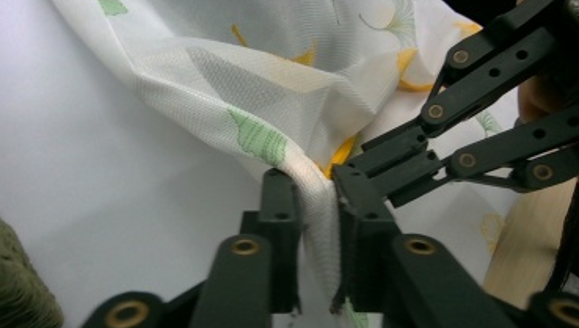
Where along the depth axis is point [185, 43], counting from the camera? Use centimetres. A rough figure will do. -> 13 centimetres
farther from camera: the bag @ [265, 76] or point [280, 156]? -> the bag @ [265, 76]
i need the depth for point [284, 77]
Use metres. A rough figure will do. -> 0.14 metres
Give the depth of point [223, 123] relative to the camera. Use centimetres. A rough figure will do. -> 11 centimetres
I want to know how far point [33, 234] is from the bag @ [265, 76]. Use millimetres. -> 112 millimetres
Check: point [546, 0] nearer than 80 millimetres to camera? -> nope
